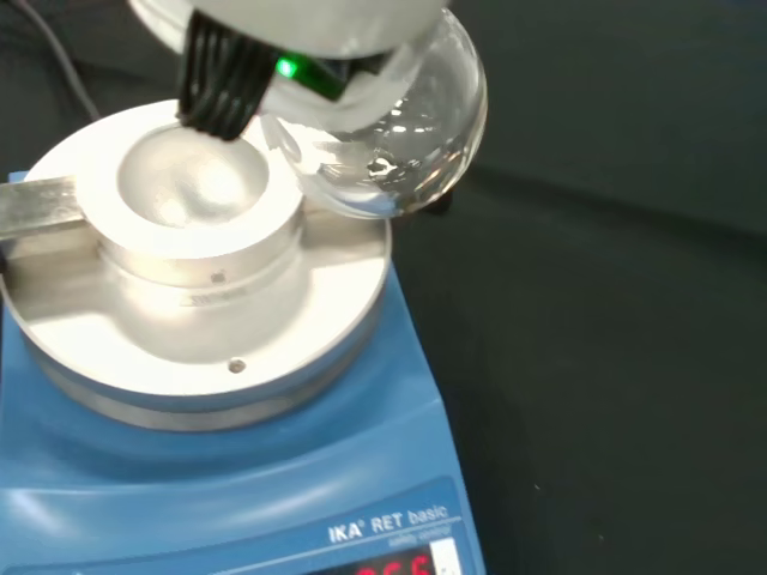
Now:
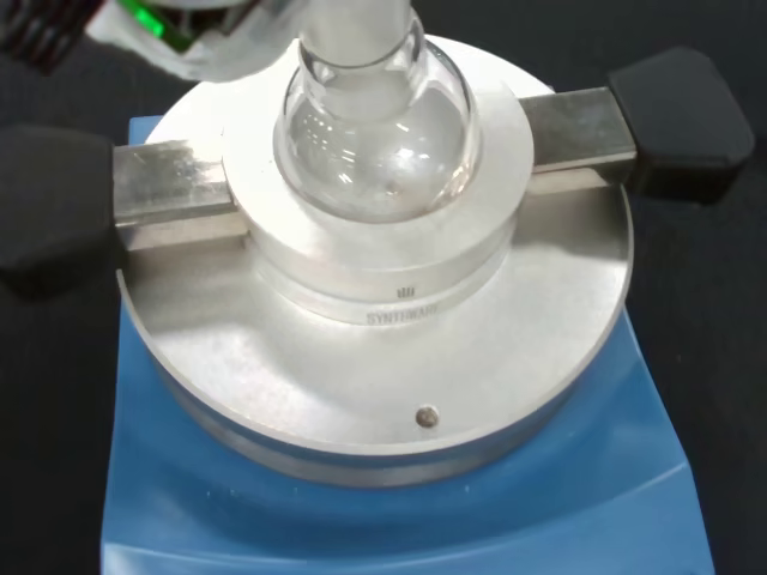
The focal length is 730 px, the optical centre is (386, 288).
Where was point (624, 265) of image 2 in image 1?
[385, 257]
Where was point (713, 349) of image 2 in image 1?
[493, 335]
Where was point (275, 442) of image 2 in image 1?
[123, 392]
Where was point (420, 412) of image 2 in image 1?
[231, 364]
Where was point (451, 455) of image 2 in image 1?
[259, 395]
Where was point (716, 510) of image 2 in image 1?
[493, 453]
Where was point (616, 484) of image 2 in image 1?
[390, 416]
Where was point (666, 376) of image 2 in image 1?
[457, 358]
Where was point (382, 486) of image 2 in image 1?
[213, 430]
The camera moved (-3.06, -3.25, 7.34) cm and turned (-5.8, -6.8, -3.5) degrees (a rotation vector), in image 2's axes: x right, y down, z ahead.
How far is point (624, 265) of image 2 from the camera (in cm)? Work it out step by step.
In image 1: (385, 257)
Lens distortion: small
Corrected for the turn = (385, 257) rotated by (5.8, 6.8, 3.5) degrees = (477, 185)
Shift in x = 477 − 624 = -147 px
Pixels from centre = 477 − 386 = 91 px
Depth = (focal length × move right − pixels from centre × move ahead) ÷ shift = (730 × (-3.06) − 91 × 7.34) ÷ (-147) = (-2233.8 − 667.94) ÷ (-147) = -2901.74 ÷ (-147) = 19.7 cm
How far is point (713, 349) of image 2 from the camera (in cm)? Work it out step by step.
In image 1: (493, 335)
Lens distortion: small
Corrected for the turn = (493, 335) rotated by (5.8, 6.8, 3.5) degrees = (582, 271)
Shift in x = 582 − 713 = -131 px
Pixels from centre = 582 − 386 = 196 px
Depth = (focal length × move right − pixels from centre × move ahead) ÷ shift = (730 × (-3.06) − 196 × 7.34) ÷ (-131) = (-2233.8 − 1438.64) ÷ (-131) = -3672.44 ÷ (-131) = 28.0 cm
